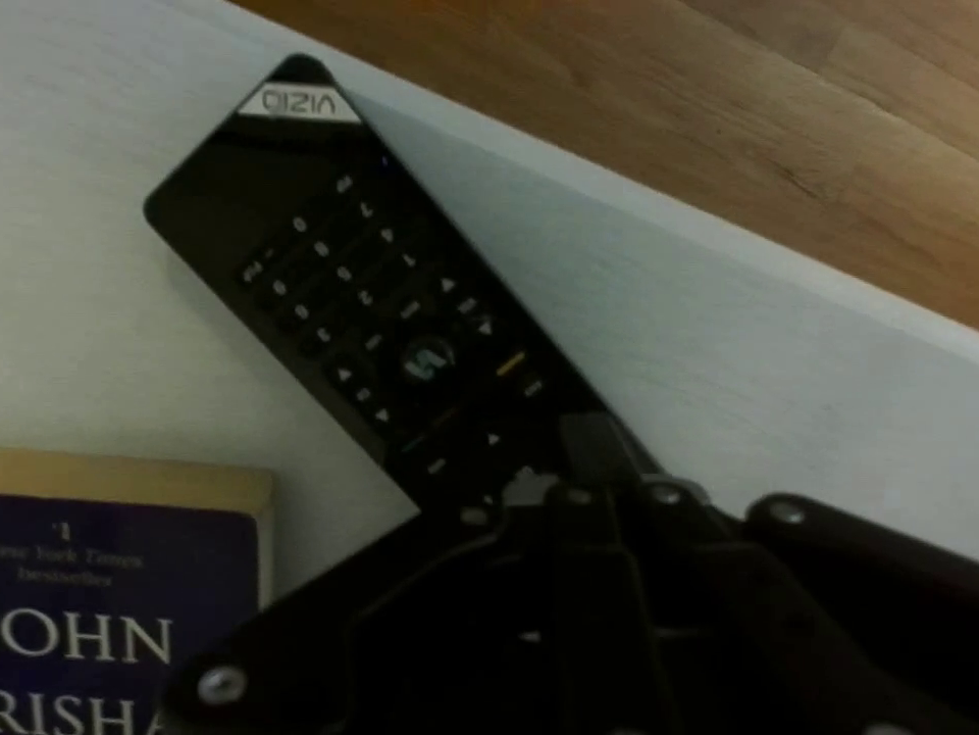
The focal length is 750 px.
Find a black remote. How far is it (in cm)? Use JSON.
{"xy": [373, 281], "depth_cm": 17.8}
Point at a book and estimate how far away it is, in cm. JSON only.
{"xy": [64, 587], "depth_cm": 19.9}
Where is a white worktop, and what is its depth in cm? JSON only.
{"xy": [24, 264], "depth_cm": 20.6}
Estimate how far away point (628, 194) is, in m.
0.201
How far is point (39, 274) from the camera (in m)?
0.207
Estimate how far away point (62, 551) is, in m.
0.197
